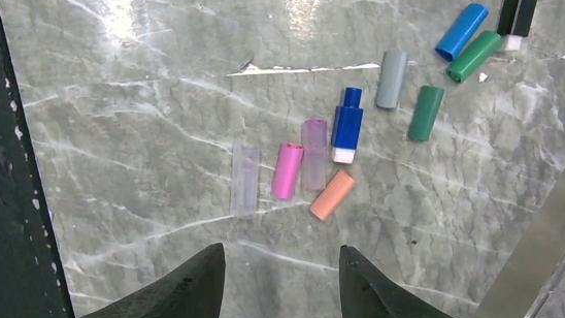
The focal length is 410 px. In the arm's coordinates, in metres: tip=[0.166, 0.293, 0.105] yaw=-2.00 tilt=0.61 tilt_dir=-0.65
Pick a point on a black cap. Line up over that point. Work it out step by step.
Black cap: at (519, 5)
Spot straight below the gripper: (262, 190)
Gap right in the picture ~ 0.141 m
Gap up in the picture ~ 0.101 m
Picture right, in the arm's axes = (cos(yaw), sin(yaw)) = (cos(-2.00), sin(-2.00)) = (-0.416, -0.909)
Picture up, in the arm's axes = (-sin(yaw), cos(yaw)) = (0.909, -0.416)
Move = gap right * picture right + gap up * picture up = 0.141 * (-0.416, -0.909) + 0.101 * (0.909, -0.416) = (0.033, -0.170) m
Goal = tip + move = (0.166, 0.293) + (0.033, -0.170) = (0.199, 0.123) m
Length of the move = sqrt(0.033**2 + (-0.170)**2) = 0.173 m
Lined up before moving (within 0.02 m)? 0.173 >= 0.02, so no
